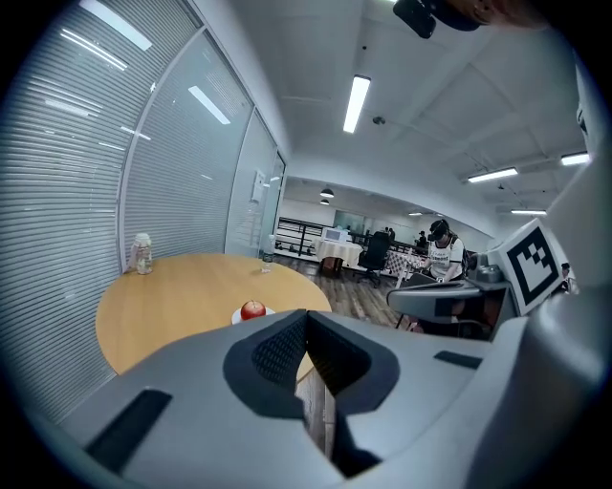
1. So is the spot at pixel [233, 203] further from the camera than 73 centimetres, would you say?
yep
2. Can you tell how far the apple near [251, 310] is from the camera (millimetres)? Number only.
387
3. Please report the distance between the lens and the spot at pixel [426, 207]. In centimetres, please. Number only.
326.1
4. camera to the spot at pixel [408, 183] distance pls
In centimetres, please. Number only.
320.8
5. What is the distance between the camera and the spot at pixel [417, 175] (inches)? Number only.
123.8
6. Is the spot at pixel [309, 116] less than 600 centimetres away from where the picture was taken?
yep
